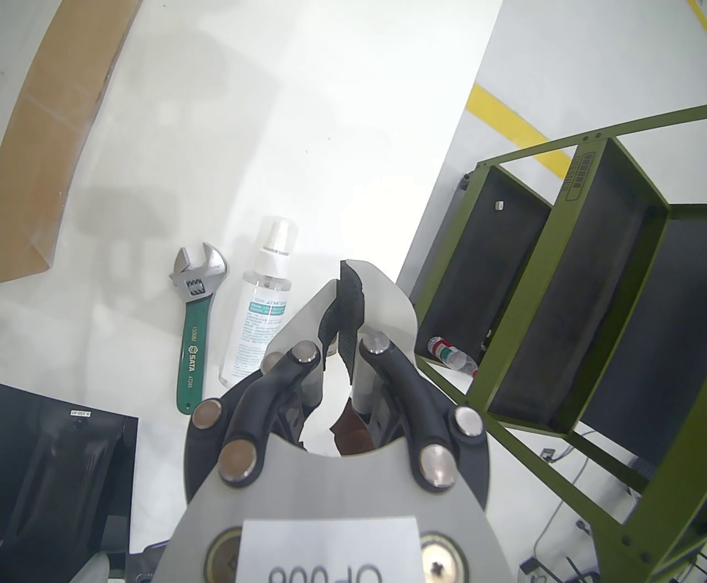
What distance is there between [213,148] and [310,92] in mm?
93

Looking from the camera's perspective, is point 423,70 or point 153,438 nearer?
point 423,70

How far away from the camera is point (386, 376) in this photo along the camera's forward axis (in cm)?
8.0

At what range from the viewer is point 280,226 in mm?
224

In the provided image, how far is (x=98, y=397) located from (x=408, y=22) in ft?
1.42

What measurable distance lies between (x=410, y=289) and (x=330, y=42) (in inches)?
32.37

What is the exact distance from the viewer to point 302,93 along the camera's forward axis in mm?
216

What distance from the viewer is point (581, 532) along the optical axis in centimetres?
162.2

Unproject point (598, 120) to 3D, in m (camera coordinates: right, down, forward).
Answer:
(1.093, -0.688, 1.014)

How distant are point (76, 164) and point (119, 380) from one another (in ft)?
0.59

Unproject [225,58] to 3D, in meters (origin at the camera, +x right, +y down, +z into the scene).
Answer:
(-0.092, -0.175, 0.198)

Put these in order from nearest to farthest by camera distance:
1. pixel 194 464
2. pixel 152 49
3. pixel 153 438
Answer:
pixel 194 464
pixel 152 49
pixel 153 438

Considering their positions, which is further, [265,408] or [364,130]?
[364,130]

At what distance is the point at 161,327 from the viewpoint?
226 mm

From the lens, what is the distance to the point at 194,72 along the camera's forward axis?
19.5cm

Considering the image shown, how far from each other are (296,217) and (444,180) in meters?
0.82

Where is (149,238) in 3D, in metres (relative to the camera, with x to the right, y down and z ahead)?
(-0.156, -0.034, 0.211)

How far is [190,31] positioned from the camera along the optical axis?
18.9 cm

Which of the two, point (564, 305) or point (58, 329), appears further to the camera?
point (564, 305)

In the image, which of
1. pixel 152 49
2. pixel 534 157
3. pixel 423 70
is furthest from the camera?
pixel 534 157

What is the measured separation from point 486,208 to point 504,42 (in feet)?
2.02

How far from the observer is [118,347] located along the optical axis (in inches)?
8.68

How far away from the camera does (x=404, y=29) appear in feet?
0.73
